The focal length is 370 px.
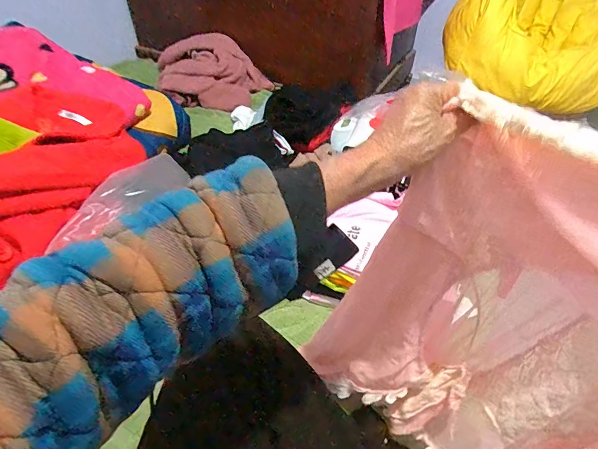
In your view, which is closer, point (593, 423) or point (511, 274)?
point (511, 274)

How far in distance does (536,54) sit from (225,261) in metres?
1.264

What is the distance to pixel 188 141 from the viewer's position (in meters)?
1.045

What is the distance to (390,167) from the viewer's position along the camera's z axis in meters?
0.269

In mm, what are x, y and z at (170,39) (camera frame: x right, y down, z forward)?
(-462, -672, 1371)

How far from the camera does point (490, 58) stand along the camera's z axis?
103.1cm

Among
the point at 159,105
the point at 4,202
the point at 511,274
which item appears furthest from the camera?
the point at 159,105

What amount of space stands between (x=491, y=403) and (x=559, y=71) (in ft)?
3.405

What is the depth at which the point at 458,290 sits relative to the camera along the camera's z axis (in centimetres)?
38.0

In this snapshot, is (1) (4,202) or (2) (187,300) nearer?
(2) (187,300)

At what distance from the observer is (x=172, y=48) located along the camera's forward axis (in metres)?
1.332

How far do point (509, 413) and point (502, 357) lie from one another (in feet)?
0.196

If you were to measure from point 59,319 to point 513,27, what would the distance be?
4.228 ft

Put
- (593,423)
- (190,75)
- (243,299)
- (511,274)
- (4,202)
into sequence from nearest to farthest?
(243,299), (511,274), (593,423), (4,202), (190,75)

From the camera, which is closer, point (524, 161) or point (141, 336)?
point (141, 336)

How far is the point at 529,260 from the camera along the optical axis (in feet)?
1.072

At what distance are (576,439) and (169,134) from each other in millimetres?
1036

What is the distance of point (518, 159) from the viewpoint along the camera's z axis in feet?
0.935

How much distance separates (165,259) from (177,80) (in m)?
1.185

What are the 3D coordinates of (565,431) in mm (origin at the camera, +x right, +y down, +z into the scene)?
(338, 262, 440)

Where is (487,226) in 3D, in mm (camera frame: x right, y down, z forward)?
(173, 2, 323)

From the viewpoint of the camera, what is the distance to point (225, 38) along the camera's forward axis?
4.177 ft

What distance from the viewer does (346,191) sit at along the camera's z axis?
0.262 metres
